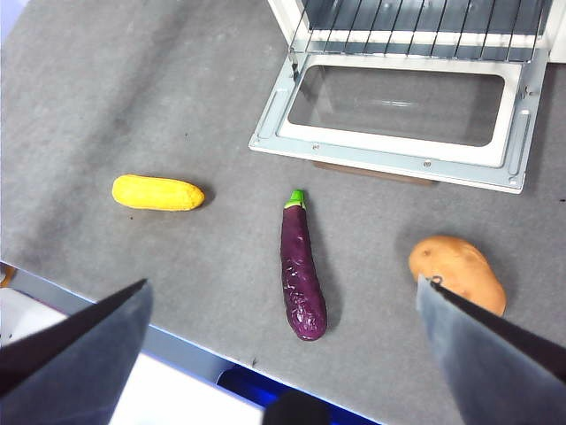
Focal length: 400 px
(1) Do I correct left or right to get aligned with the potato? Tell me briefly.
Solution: My answer: right.
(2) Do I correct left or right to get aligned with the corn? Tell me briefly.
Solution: My answer: left.
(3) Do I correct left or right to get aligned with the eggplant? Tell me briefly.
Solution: My answer: right.
